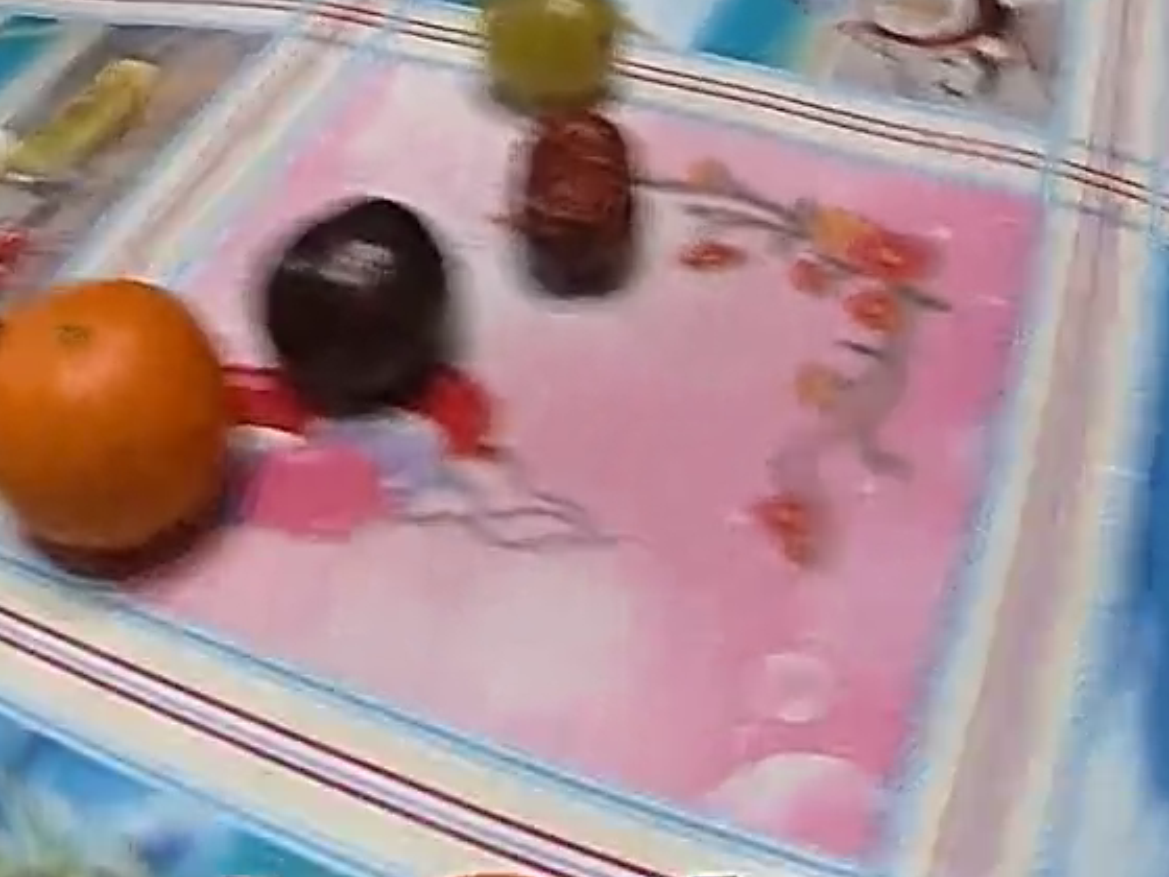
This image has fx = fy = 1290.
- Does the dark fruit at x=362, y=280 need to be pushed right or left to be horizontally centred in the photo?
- Right
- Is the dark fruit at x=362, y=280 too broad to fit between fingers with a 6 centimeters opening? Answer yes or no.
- No
